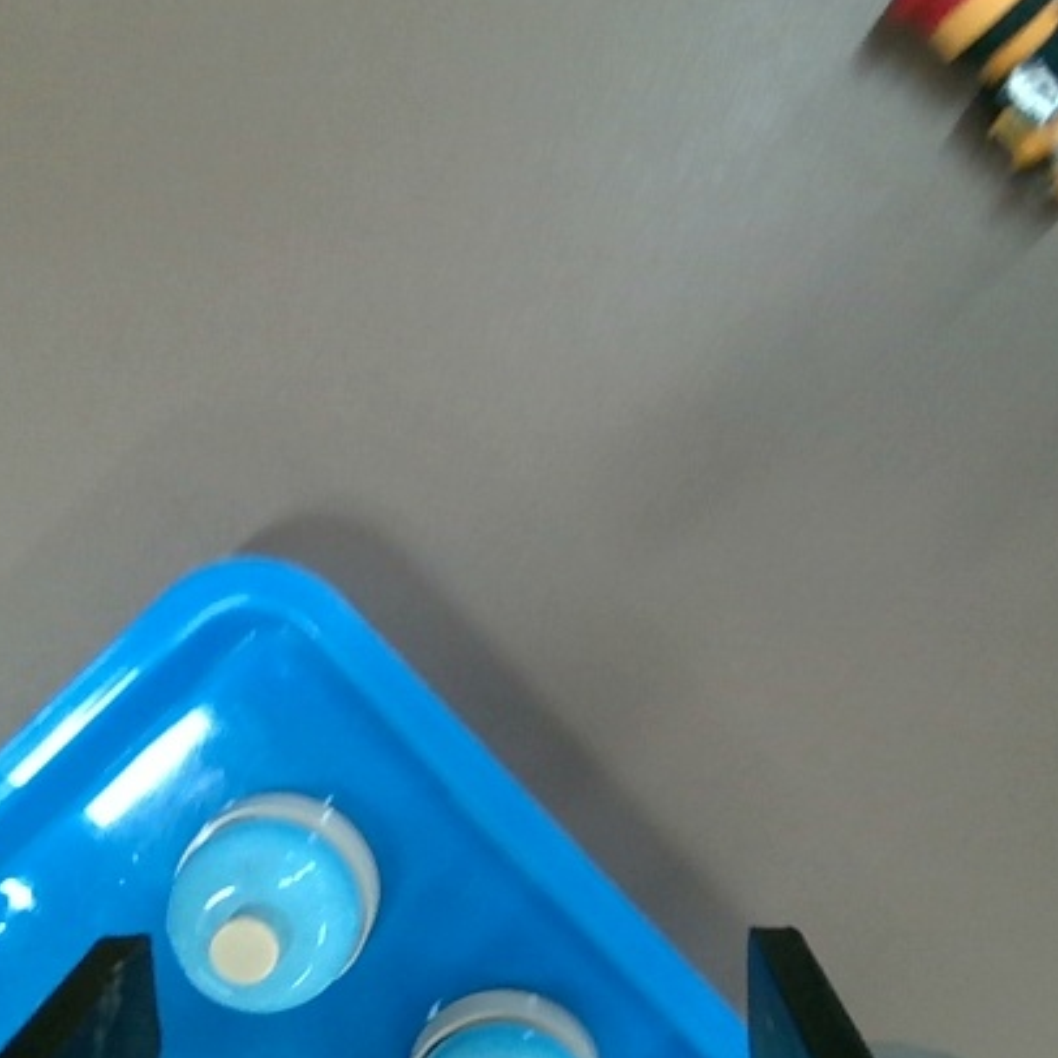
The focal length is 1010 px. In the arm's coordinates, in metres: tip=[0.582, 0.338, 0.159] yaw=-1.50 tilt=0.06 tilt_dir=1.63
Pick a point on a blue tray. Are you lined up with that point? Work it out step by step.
Blue tray: pixel (246, 684)
Going straight down, the gripper lands at: (508, 710)
Offset right in the image ≈ -0.084 m
Offset up in the image ≈ 0.010 m
Image right, in the arm's axes = (cos(yaw), sin(yaw)) = (cos(-1.50), sin(-1.50)) = (0.071, -0.997)
Image up, in the arm's axes = (-sin(yaw), cos(yaw)) = (0.997, 0.071)
Move = offset right × image right + offset up × image up = -0.084 × (0.071, -0.997) + 0.010 × (0.997, 0.071) = (0.004, 0.084) m
Target = tip + move = (0.582, 0.338) + (0.004, 0.084) = (0.586, 0.422) m
Distance to move = √(0.004² + 0.084²) = 0.084 m
Lined up (within 0.02 m)? 0.084 ≥ 0.02, so no
